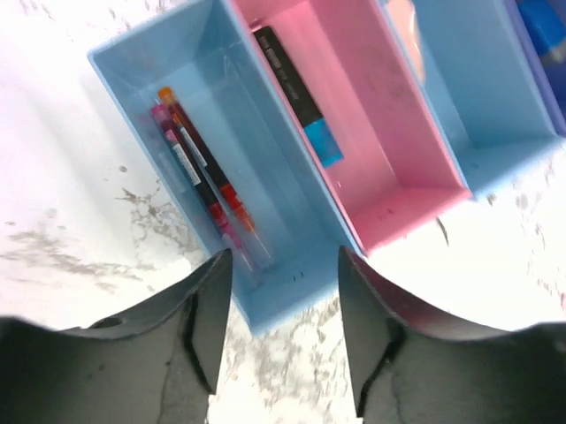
Measured from the camera, the spot at pixel <15, 105> is 22 centimetres away.
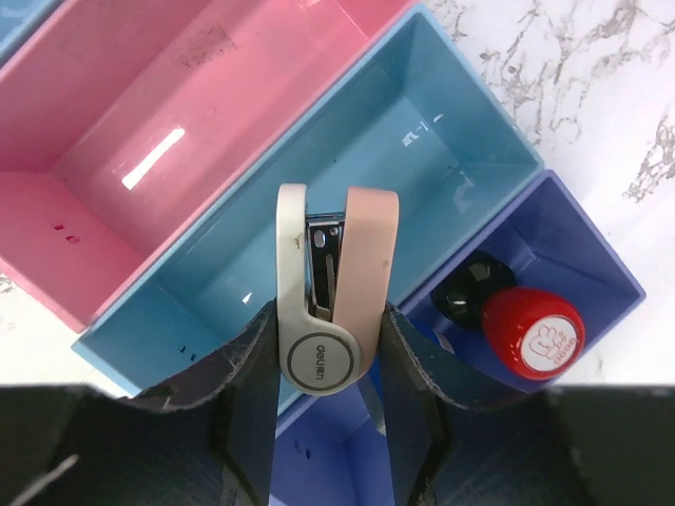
Measured from the camera, the spot at pixel <256, 303> is 22 centimetres away.
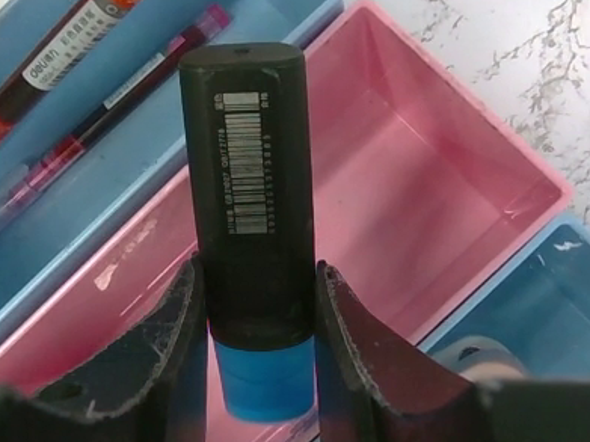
Measured from the camera, the spot at pixel <433, 138> is 21 centimetres away.
